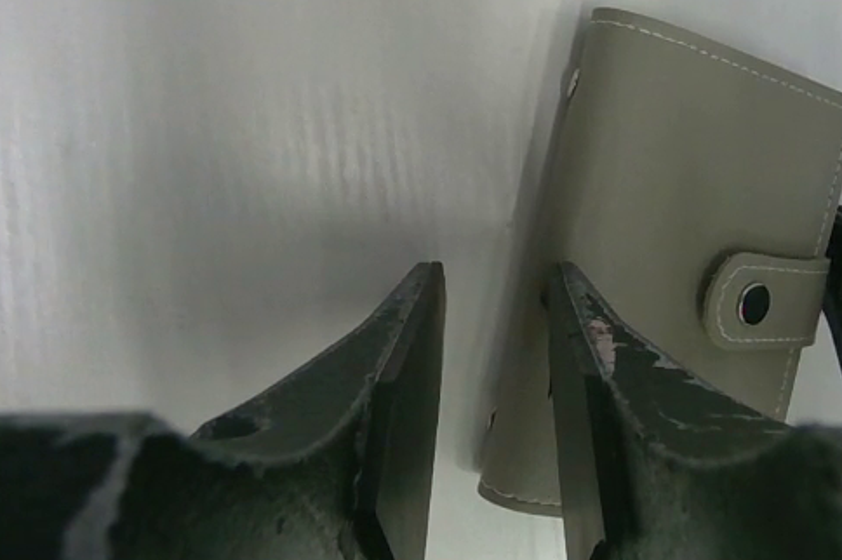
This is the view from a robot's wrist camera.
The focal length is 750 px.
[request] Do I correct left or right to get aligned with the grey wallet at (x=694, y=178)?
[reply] right
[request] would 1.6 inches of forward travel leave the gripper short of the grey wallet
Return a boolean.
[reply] False
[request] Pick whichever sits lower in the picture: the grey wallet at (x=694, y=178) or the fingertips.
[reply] The fingertips
